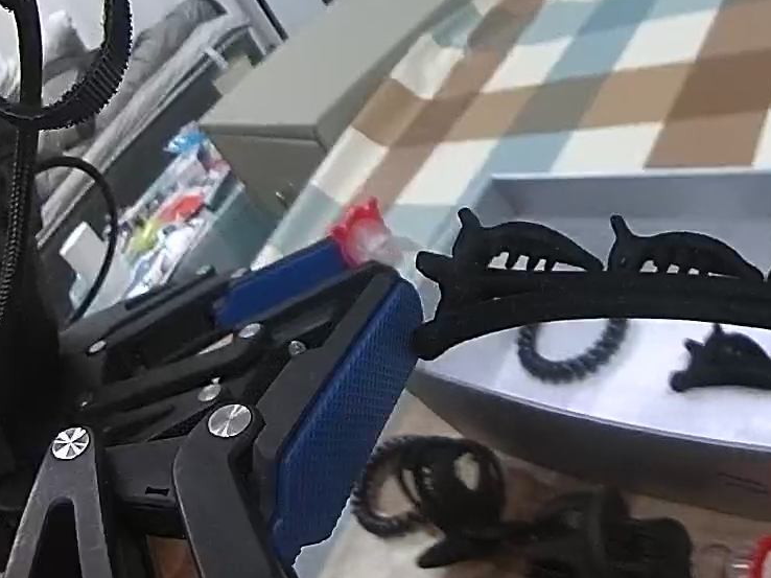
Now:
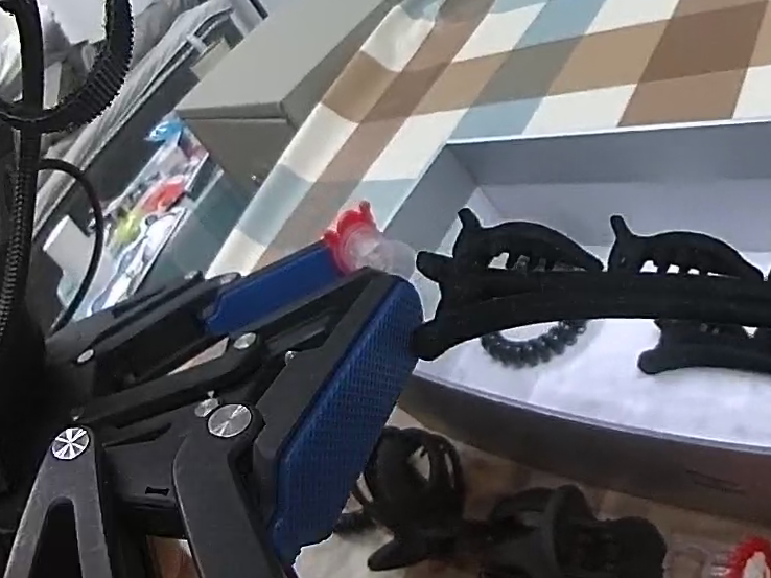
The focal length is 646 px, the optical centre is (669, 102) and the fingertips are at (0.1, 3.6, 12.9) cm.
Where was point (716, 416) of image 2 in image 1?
[738, 425]
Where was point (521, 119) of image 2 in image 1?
[552, 152]
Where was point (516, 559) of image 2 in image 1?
[561, 555]
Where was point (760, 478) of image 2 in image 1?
out of view
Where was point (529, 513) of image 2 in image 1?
[572, 514]
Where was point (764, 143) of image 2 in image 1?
out of view
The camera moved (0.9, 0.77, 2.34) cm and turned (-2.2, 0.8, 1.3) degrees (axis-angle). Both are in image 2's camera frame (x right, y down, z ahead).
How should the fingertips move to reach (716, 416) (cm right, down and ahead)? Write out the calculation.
In image 1: (738, 425)
Lens distortion: too large to triangulate
Estimated depth ~ 17.9 cm
Right of the camera ~ 1.4 cm
Down from the camera ~ 9.5 cm
From the fingertips = (right, down, depth) - fingertips = (1.4, 9.5, 17.9) - (0.1, 3.6, 12.9) = (1.3, 5.9, 5.0) cm
Between the fingers? no
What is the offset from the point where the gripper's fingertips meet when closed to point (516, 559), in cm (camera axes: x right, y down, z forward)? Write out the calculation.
In image 1: (561, 555)
Lens distortion: too large to triangulate
Estimated depth ~ 13.3 cm
Right of the camera ~ -3.9 cm
Down from the camera ~ 11.8 cm
From the fingertips = (right, down, depth) - fingertips = (-3.9, 11.8, 13.3) - (0.1, 3.6, 12.9) = (-4.0, 8.2, 0.4) cm
Between the fingers? no
